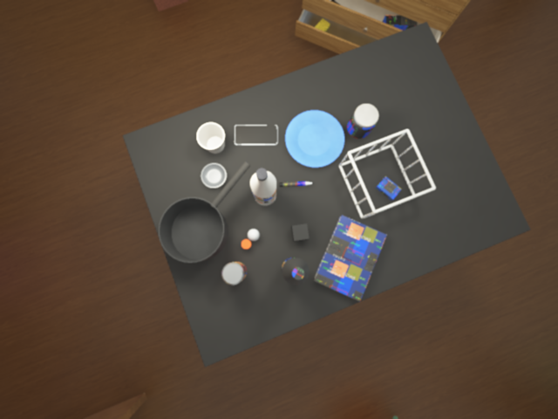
1. Please report the distance between the lens and the can @ (234, 272).
approximately 101.4 cm
2. Is it the jar @ (363, 120) or the spot at pixel (119, 243) that's farther from the camera?
the spot at pixel (119, 243)
3. How far apart are the jar @ (363, 120) and the spot at pixel (149, 235) in real space, point to point?
approximately 151.4 cm
4. quick q: the spot at pixel (149, 235) farther from cam than the box @ (388, 188)?
yes
